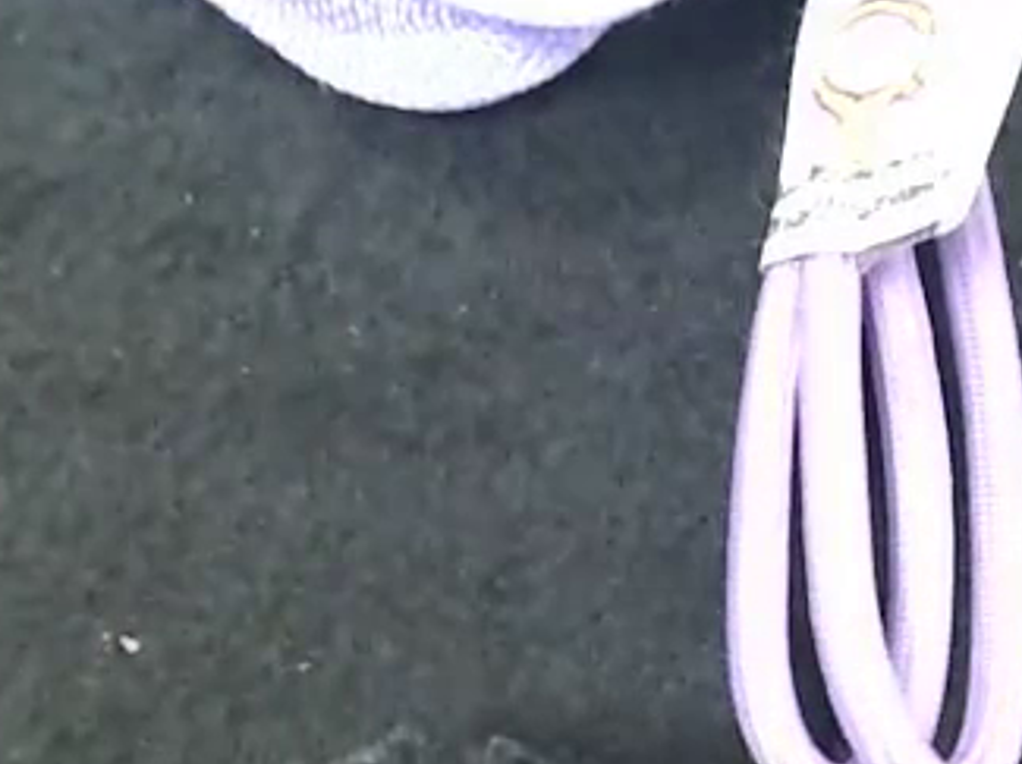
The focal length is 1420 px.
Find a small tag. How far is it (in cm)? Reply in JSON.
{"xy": [916, 39], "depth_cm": 14.5}
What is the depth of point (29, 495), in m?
0.148
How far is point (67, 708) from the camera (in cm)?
14.7
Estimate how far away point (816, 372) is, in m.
0.147
